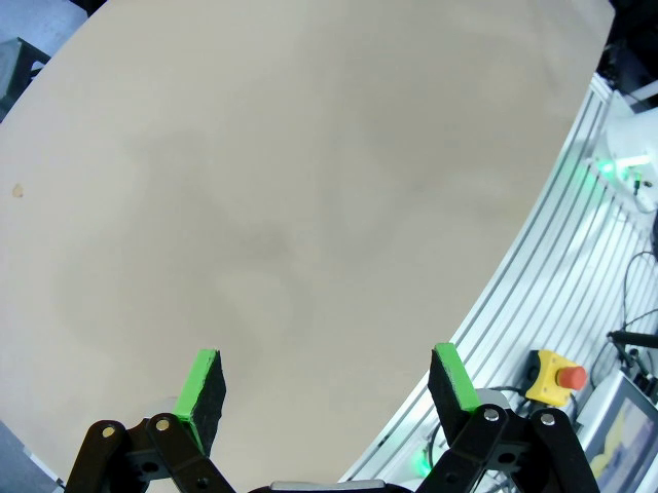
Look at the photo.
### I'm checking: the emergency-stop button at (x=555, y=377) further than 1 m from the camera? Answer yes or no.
No

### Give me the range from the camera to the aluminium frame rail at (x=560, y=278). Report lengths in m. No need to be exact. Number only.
0.56

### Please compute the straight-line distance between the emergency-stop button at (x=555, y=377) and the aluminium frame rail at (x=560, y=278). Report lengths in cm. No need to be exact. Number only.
17

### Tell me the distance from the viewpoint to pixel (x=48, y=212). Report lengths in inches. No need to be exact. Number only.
13

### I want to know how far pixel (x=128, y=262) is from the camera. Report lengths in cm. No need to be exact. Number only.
34

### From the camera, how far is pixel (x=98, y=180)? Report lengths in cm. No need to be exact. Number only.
34

